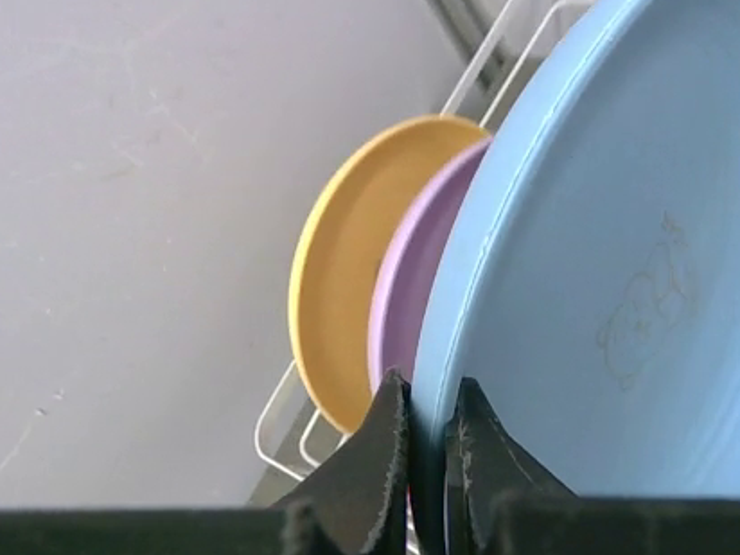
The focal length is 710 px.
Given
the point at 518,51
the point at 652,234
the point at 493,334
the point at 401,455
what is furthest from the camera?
the point at 518,51

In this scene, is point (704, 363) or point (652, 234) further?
point (704, 363)

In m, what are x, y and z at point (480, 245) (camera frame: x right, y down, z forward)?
(0.019, -0.005, 0.117)

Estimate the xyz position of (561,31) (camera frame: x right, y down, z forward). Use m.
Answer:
(0.157, -0.202, 0.570)

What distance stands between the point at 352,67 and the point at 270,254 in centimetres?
16.0

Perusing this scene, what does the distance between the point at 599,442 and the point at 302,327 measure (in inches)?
8.13

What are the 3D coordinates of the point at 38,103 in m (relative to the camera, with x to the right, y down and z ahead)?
(-0.185, -0.097, 0.421)

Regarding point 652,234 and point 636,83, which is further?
point 652,234

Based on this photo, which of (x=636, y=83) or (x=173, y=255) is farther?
(x=173, y=255)

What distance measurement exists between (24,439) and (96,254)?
0.405ft

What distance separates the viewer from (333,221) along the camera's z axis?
38.0 cm

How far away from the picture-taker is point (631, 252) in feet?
0.580

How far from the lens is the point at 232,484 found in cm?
57.7

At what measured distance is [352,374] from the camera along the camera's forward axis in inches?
16.22

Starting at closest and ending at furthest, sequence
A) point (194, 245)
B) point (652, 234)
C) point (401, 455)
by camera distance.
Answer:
point (401, 455) < point (652, 234) < point (194, 245)

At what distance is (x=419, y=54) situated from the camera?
1.997 feet

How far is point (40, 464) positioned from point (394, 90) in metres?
0.382

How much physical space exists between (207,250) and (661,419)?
0.373 m

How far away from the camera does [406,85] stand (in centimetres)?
60.6

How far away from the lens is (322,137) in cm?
56.1

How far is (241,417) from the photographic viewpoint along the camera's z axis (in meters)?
0.570

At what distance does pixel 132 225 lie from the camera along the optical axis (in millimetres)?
475

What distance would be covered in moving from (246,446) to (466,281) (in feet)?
1.625
